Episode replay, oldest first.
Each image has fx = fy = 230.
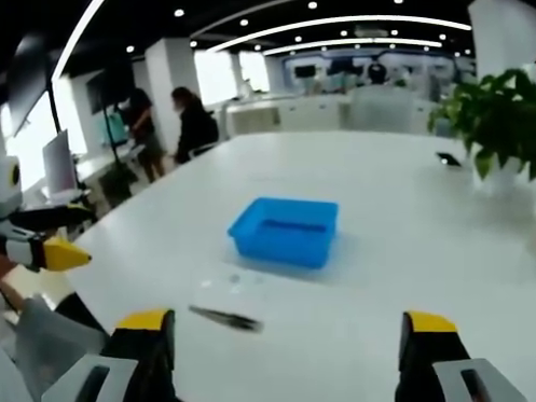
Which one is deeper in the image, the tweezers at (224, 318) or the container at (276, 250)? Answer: the container
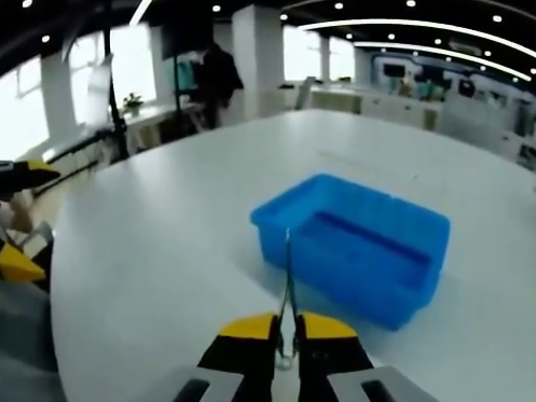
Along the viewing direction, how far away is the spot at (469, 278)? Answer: 17 centimetres
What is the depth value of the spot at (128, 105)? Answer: 247 centimetres
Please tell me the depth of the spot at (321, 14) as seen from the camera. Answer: 374 centimetres
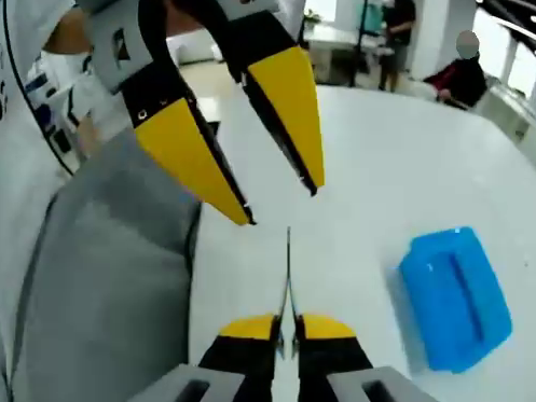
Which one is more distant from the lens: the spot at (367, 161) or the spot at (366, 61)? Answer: the spot at (366, 61)
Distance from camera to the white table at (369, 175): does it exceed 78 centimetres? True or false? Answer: false
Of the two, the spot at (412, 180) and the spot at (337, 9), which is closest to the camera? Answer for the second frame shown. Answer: the spot at (412, 180)
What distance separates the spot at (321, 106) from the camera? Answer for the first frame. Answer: 259 centimetres
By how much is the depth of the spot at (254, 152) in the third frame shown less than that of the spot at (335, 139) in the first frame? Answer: 53 centimetres
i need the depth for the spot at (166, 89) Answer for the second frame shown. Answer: 379 centimetres
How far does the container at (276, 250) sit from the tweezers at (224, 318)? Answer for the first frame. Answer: 14 centimetres
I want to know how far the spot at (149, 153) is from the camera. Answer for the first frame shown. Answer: 244 centimetres
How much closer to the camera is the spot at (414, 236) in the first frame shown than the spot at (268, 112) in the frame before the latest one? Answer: 369 centimetres
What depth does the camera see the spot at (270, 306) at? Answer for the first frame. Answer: 30 centimetres
